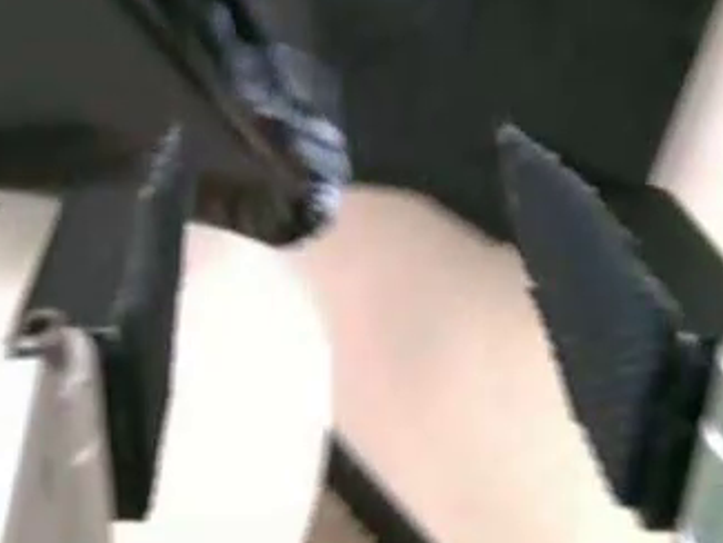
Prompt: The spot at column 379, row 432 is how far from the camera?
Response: The spot at column 379, row 432 sits about 641 millimeters away.

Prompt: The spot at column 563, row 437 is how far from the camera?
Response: The spot at column 563, row 437 sits about 494 millimeters away.

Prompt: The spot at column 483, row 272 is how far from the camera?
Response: The spot at column 483, row 272 sits about 490 millimeters away.

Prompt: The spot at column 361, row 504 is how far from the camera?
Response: The spot at column 361, row 504 sits about 691 millimeters away.

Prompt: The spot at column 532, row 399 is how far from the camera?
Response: The spot at column 532, row 399 sits about 500 millimeters away.

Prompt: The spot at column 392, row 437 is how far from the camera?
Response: The spot at column 392, row 437 sits about 629 millimeters away.

